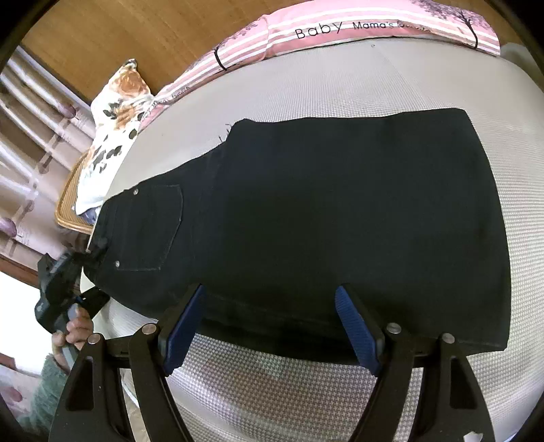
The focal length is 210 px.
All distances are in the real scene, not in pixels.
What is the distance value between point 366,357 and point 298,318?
0.071 metres

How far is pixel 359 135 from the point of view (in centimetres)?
16.7

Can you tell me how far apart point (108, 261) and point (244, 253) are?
24.8 cm

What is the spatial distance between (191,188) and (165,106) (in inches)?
19.10

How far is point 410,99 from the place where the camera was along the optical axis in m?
0.168

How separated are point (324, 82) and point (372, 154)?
168 mm

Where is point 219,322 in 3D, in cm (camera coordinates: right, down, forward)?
(-4.2, 7.5, 15.8)

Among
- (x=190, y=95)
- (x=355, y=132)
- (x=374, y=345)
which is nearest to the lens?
(x=374, y=345)

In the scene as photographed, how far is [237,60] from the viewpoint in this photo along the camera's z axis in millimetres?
356

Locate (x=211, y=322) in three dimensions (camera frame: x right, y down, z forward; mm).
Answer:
(-50, 77, 160)

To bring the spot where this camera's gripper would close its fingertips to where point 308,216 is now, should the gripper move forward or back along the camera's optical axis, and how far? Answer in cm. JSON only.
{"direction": "forward", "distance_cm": 3.0}

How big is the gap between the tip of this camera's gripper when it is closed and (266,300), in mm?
23

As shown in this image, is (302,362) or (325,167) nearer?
(302,362)

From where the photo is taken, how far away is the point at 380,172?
14.7 centimetres

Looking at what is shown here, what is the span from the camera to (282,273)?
0.494 ft

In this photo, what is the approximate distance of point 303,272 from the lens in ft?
0.475

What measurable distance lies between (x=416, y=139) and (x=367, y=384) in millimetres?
197

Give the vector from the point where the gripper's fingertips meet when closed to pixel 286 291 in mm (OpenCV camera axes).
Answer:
(10, 7, 15)

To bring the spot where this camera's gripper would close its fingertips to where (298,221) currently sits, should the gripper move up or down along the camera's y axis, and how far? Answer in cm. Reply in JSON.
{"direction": "up", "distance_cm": 4.4}

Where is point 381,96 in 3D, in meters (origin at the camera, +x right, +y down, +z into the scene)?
(0.131, -0.161, 0.187)

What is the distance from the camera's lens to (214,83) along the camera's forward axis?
0.406 meters

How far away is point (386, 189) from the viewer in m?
0.141

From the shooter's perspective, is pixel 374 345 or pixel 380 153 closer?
pixel 374 345

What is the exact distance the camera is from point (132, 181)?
0.400m

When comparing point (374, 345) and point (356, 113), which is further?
point (356, 113)

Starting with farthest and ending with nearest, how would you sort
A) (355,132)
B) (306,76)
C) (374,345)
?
(306,76) → (355,132) → (374,345)

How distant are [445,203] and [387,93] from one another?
0.161 metres
